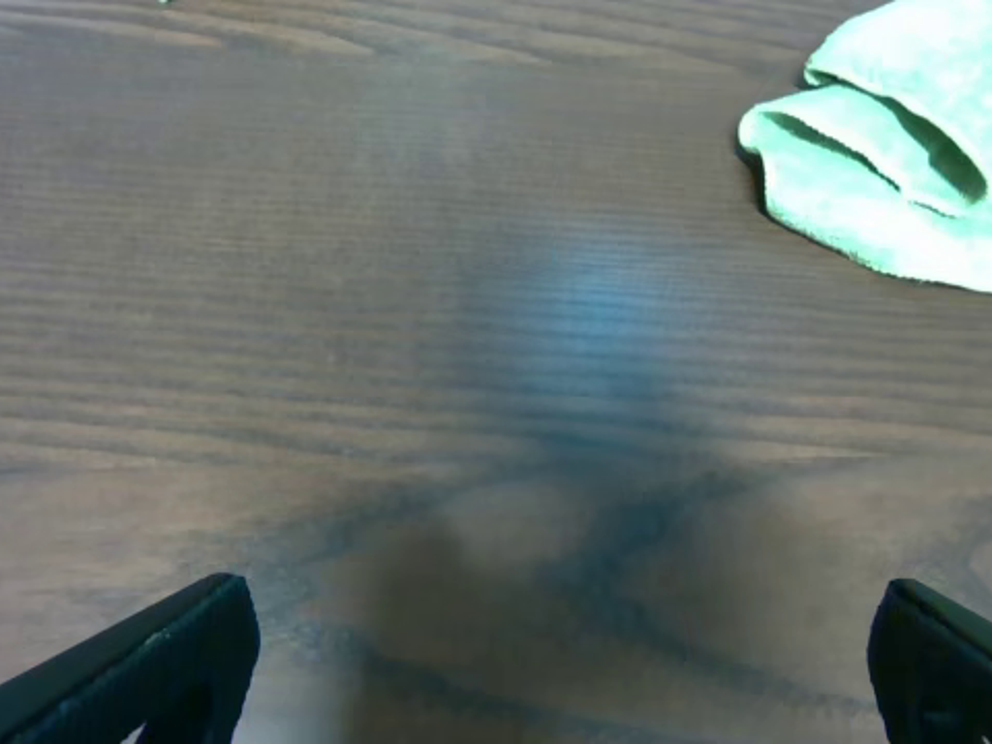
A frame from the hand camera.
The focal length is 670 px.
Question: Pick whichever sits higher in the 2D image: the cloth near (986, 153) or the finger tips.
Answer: In the 2D image, the cloth near (986, 153) appears higher than the finger tips.

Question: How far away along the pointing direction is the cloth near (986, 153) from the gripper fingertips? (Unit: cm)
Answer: 19.3 cm along the approach axis.

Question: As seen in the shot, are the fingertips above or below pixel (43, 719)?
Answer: In the shot, the fingertips are above pixel (43, 719).

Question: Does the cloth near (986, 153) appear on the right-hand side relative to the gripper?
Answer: yes

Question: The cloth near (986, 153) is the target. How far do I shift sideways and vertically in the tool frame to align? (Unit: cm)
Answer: It's 16.4 cm to the right and 3.6 cm up in the gripper's frame.

